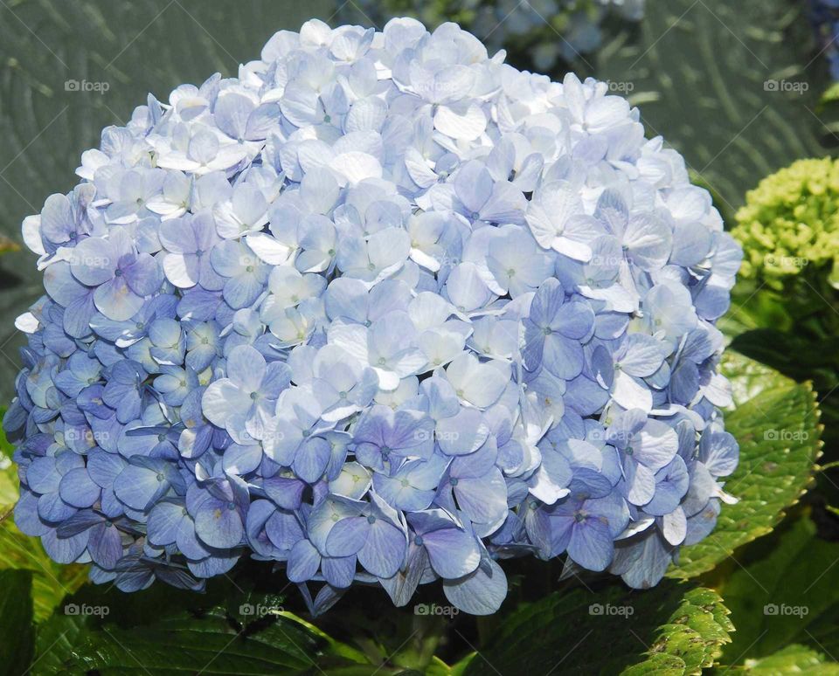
- the depth at the green leaf located at (762, 461) (inches)?
- The depth is 16.4 in.
